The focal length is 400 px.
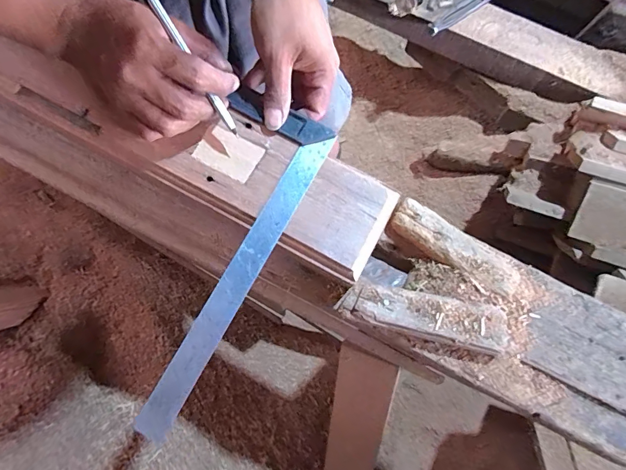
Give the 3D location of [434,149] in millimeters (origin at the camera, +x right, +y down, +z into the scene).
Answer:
(342, -241, 1117)

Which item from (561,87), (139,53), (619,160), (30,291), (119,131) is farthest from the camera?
(561,87)

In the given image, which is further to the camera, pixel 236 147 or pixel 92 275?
pixel 92 275

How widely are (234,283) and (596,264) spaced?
28.83 inches

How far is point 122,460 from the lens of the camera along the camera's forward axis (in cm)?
63.2

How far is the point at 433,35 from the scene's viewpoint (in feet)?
3.197

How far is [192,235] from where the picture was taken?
410 mm

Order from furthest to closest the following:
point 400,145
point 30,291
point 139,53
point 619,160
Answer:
point 400,145
point 30,291
point 619,160
point 139,53

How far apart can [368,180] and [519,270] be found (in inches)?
7.04

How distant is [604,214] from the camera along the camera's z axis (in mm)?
722

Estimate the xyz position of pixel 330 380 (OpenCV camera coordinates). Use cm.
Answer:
(3.9, 33.1, 90.6)

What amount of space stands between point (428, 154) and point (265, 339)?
26.52 inches

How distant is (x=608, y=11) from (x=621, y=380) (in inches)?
42.17

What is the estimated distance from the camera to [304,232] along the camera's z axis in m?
0.353

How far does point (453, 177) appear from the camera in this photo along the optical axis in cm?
107.4

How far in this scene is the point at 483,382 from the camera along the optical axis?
0.369 m

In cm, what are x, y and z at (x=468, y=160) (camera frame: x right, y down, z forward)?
(40.5, -19.4, 103.2)

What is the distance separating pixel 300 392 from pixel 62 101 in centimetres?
71.9

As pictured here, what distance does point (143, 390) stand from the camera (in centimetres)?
77.3

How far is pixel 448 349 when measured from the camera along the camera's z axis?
37.7 centimetres

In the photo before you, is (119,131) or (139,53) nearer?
(139,53)

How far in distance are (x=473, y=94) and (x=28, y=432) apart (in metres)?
1.262

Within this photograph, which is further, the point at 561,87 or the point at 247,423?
the point at 561,87
